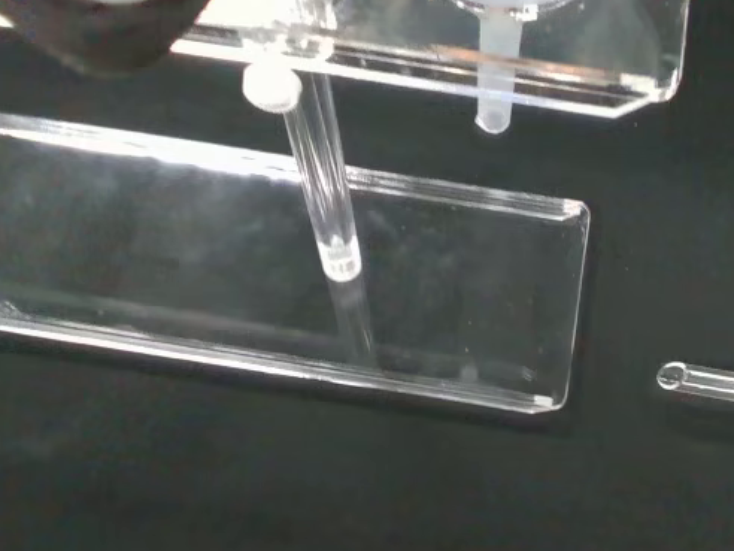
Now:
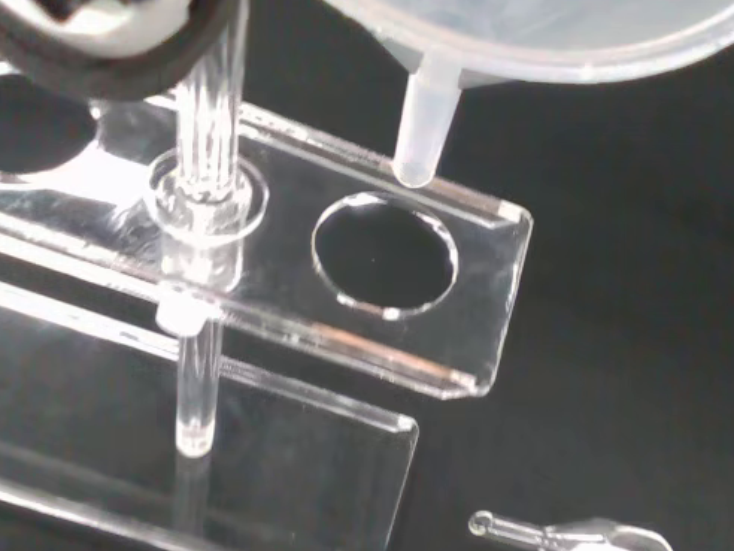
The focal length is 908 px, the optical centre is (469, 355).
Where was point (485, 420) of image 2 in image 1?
[669, 250]
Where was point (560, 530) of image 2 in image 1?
out of view
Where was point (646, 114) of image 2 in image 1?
out of view
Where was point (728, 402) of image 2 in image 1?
out of view
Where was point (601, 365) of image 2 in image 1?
out of view
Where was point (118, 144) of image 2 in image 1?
out of view
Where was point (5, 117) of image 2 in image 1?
out of view
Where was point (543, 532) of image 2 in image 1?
out of view
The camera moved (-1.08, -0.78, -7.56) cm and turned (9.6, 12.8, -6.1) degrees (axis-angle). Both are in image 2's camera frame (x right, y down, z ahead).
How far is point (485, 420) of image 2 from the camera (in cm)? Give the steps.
Match in image 1: (669, 250)
Lens distortion: small
With the camera's turn undone = (669, 250) rotated by (-9.6, -12.8, 6.1) degrees = (464, 414)
Shift in x = 464 − 485 = -21 px
Pixels from centre = 464 − 469 = -5 px
Depth = (focal length × move right − pixels from centre × move ahead) ÷ shift = (908 × (-1.08) − (-5) × (-7.56)) ÷ (-21) = (-980.64 − 37.8) ÷ (-21) = -1018.44 ÷ (-21) = 48.5 cm
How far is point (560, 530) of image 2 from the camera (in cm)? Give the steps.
Match in image 1: out of view, so can't triangulate
Depth ≈ 44.7 cm
